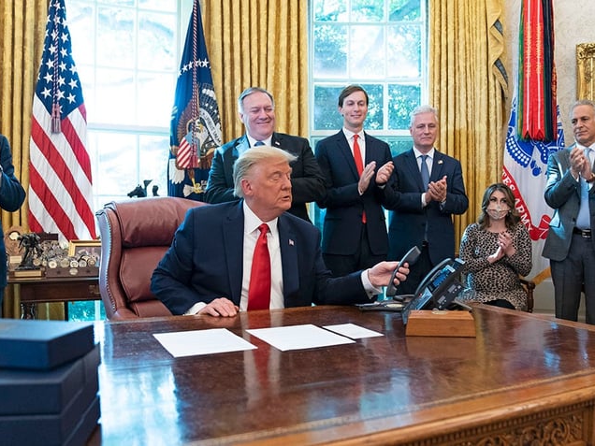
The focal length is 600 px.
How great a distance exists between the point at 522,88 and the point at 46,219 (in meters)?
4.06

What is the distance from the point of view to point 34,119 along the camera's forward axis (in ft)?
14.5

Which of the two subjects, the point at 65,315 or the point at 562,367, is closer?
the point at 562,367

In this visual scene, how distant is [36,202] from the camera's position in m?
4.44

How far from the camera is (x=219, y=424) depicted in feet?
3.54

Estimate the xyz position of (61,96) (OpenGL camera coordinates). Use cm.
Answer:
(-173, 93, -447)

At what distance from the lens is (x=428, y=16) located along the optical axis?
5647 millimetres

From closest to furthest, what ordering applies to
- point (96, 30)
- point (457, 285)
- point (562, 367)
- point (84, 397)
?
point (84, 397)
point (562, 367)
point (457, 285)
point (96, 30)

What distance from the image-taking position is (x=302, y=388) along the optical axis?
1297 mm

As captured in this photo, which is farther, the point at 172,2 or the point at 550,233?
the point at 172,2

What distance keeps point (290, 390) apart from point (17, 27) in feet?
13.3

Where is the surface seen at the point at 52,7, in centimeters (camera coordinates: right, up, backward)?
(-177, 156, -443)

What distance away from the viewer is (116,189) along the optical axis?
5065 mm

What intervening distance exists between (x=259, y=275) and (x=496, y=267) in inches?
90.1

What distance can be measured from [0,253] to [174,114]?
2.14 m

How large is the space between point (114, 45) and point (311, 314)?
12.2 feet

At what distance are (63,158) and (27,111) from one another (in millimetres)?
414

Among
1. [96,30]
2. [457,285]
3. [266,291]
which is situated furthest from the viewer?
[96,30]

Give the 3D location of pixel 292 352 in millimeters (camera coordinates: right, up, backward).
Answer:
(-13, -348, -1610)

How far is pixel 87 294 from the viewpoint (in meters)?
3.89

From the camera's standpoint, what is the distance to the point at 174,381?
4.43ft

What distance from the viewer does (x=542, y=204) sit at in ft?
17.4

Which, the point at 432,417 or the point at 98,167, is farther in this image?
the point at 98,167
